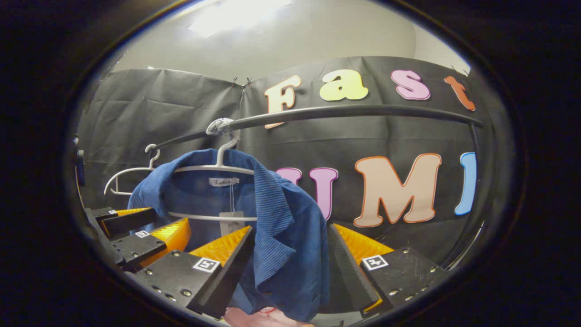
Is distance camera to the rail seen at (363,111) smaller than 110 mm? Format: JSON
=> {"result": false}
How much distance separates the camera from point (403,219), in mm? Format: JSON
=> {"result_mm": 377}
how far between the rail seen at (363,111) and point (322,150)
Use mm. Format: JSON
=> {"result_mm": 422}
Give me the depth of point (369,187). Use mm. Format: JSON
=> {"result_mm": 454}
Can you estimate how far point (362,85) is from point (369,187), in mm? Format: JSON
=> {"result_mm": 529}
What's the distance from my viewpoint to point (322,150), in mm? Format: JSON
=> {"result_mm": 580}
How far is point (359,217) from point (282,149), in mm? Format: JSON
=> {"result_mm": 477}
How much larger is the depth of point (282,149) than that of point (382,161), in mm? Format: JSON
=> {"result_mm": 263}
